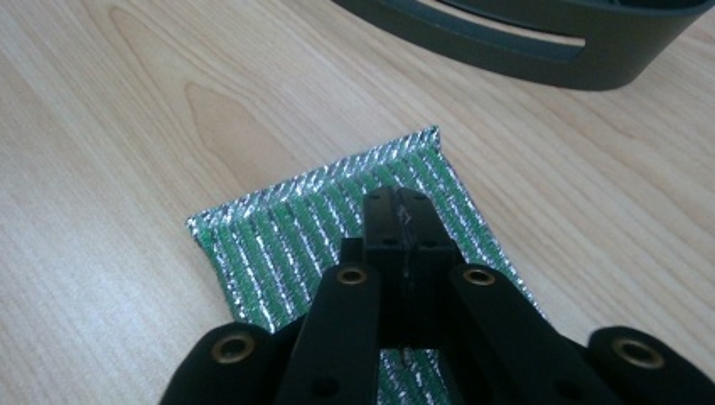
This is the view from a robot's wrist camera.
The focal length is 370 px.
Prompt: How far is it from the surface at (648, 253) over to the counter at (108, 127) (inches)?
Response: 8.5 in

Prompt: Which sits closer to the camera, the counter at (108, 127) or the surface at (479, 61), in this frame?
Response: the counter at (108, 127)

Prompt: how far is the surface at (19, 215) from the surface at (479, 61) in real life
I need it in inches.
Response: 7.5 in

